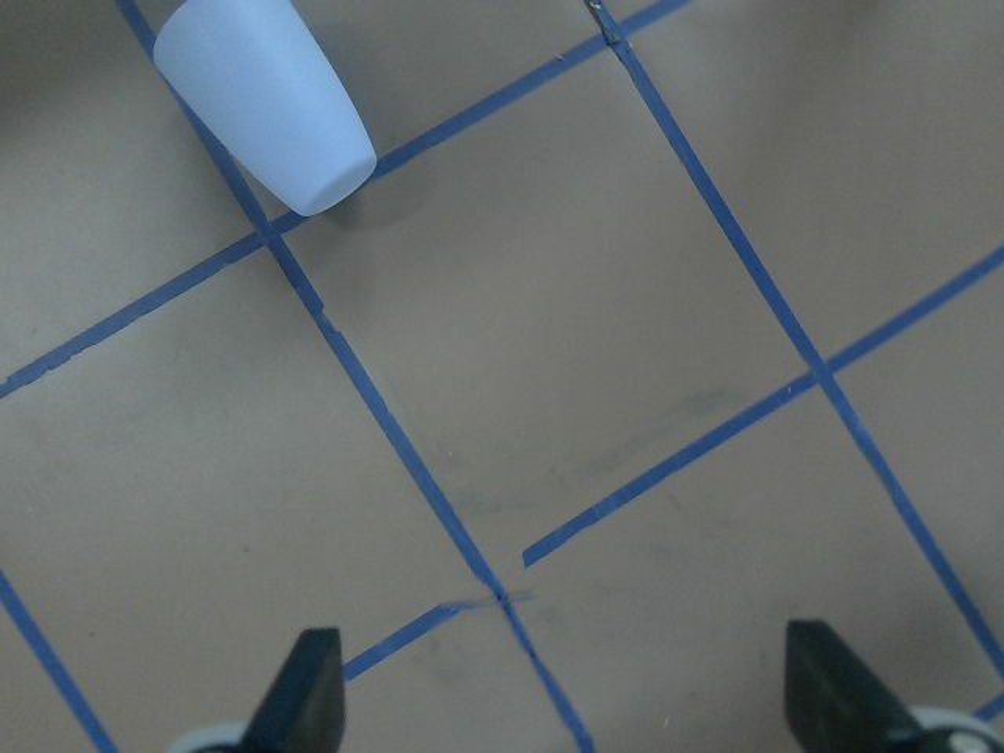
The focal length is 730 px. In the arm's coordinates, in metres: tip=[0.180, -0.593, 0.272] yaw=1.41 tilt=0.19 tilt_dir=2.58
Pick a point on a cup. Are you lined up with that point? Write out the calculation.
Cup: at (245, 61)
Going straight down, the gripper lands at: (496, 509)
Gap right in the image ~ -0.124 m
Gap up in the image ~ 0.229 m
Image right, in the arm's axes = (cos(yaw), sin(yaw)) = (cos(1.41), sin(1.41)) = (0.160, 0.987)
Image up, in the arm's axes = (-sin(yaw), cos(yaw)) = (-0.987, 0.160)
Move = gap right * image right + gap up * image up = -0.124 * (0.160, 0.987) + 0.229 * (-0.987, 0.160) = (-0.246, -0.086) m
Target = tip + move = (0.180, -0.593) + (-0.246, -0.086) = (-0.066, -0.679) m
Distance to move = sqrt((-0.246)**2 + (-0.086)**2) = 0.261 m
Lined up (within 0.02 m)? 0.261 >= 0.02, so no
